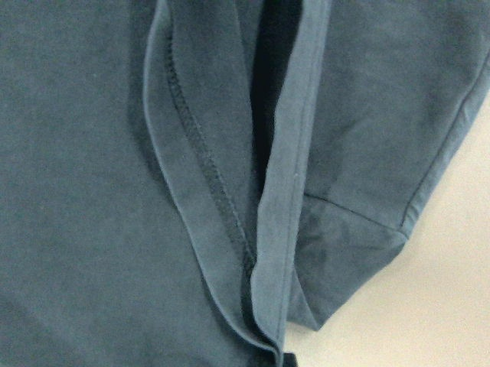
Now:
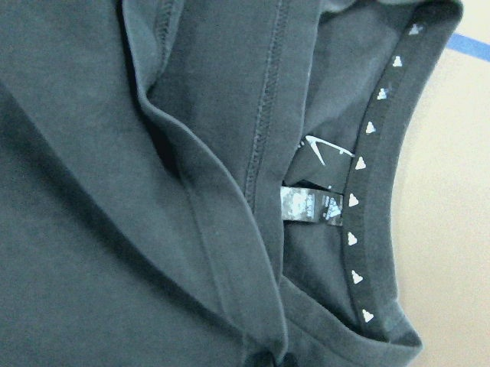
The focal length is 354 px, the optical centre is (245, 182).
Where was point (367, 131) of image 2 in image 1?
out of view
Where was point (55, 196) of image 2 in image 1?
out of view
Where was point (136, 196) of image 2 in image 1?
out of view
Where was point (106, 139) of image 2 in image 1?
out of view
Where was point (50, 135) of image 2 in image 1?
out of view
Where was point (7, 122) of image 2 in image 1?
out of view
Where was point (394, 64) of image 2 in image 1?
out of view
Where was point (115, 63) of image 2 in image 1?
out of view
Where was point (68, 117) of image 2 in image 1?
out of view
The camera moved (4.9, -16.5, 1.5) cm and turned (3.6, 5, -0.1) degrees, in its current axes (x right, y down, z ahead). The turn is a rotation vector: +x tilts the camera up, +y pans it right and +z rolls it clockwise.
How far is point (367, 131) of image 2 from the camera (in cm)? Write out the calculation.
Match in image 1: out of view, so can't triangulate
Depth ≈ 18.6 cm
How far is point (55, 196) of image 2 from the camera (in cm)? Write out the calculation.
Match in image 1: out of view, so can't triangulate
Depth ≈ 15.5 cm
